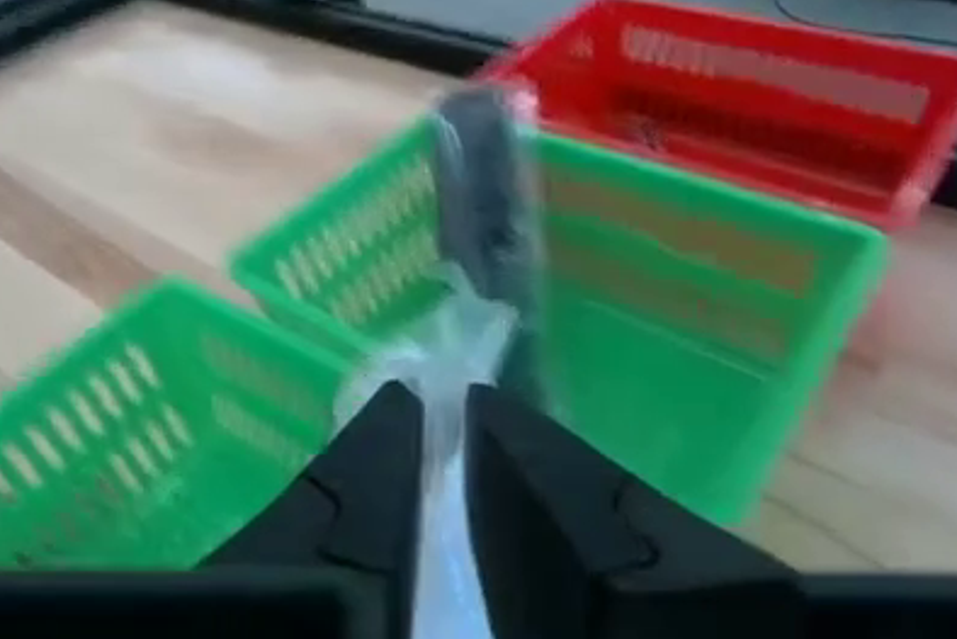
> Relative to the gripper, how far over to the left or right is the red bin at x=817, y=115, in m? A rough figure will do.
0.17 meters to the right to line up with the red bin at x=817, y=115.
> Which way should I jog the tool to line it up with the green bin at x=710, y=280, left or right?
The green bin at x=710, y=280? right.
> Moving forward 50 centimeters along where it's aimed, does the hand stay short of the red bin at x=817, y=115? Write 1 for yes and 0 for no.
0
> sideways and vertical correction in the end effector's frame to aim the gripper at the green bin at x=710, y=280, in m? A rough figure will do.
Aligning the claw with the green bin at x=710, y=280 in the tool frame takes 0.10 meters to the right and 0.03 meters down.
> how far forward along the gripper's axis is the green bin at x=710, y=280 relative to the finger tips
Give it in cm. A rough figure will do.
The green bin at x=710, y=280: 14 centimeters.
